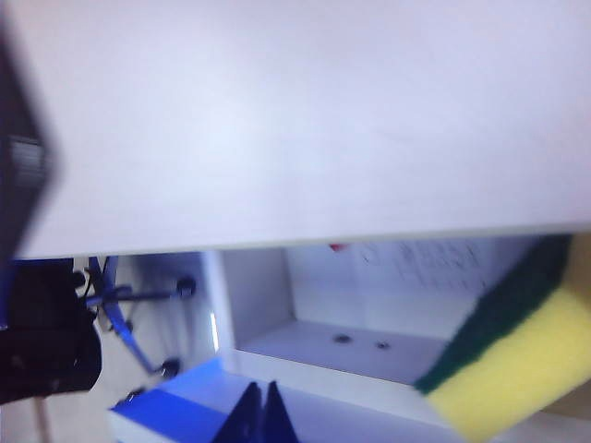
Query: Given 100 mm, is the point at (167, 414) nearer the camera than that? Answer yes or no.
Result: No.
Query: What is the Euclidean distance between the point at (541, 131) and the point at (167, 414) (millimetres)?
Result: About 249 mm.
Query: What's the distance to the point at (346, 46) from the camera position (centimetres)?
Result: About 8.8 cm.
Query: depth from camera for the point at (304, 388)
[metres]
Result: About 0.257 m.
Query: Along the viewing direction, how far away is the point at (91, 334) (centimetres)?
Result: About 110.8 cm.
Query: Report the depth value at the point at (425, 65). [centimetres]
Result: About 7.8 cm.
